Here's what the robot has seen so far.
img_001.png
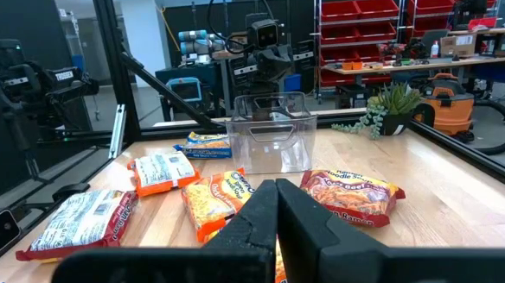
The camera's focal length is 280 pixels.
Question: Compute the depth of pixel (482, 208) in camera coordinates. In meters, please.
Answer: 0.38

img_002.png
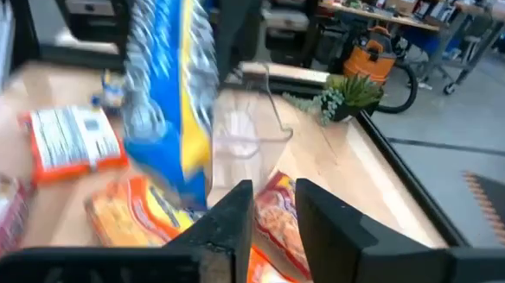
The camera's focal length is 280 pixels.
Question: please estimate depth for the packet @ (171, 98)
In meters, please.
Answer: 0.09

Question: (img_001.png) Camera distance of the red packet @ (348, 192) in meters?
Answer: 0.37

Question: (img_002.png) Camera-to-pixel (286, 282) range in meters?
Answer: 0.29

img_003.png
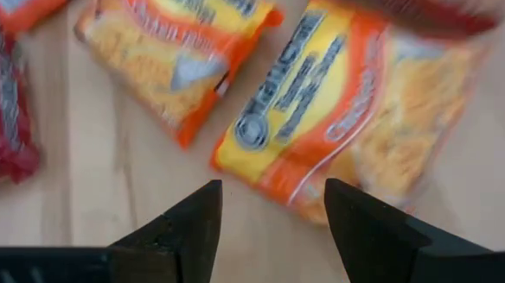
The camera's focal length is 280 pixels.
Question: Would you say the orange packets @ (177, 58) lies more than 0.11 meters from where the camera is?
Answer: Yes.

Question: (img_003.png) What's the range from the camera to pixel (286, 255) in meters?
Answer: 0.16

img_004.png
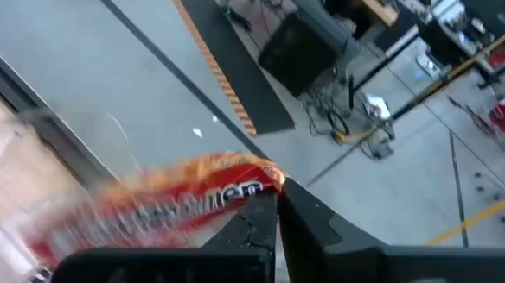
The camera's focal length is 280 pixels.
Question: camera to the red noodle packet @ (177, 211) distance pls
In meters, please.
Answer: 0.11

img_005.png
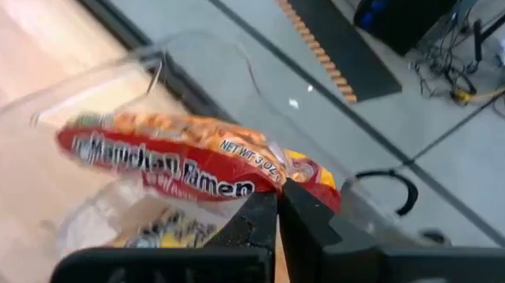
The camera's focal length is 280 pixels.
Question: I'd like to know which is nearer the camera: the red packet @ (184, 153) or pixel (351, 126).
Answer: red packet @ (184, 153)

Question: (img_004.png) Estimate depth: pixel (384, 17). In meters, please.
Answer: 1.94

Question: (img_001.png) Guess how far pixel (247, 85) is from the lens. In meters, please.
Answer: 0.56

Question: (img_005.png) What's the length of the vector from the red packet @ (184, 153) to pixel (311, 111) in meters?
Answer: 1.45

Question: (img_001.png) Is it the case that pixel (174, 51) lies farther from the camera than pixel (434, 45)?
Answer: Yes.

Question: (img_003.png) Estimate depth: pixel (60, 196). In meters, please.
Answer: 0.20

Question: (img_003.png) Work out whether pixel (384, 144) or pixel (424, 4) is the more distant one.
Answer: pixel (424, 4)

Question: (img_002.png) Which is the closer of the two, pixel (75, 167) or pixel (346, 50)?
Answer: pixel (75, 167)

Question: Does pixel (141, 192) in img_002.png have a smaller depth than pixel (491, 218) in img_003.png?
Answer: No.

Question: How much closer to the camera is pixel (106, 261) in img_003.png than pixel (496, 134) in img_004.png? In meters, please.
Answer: 4.40

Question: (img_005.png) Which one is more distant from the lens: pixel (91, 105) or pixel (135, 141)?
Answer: pixel (91, 105)

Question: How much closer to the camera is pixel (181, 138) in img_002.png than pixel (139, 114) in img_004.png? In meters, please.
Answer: 1.30

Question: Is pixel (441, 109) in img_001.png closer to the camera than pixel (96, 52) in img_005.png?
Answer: No.

